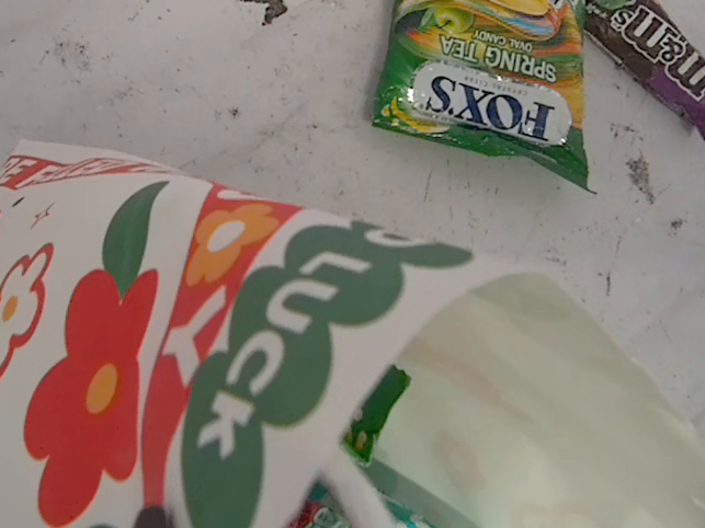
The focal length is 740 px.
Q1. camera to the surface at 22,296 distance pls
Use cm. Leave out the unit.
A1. 15.4

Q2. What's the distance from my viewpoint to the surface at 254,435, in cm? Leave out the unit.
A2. 9.3

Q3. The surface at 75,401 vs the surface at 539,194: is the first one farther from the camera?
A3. no

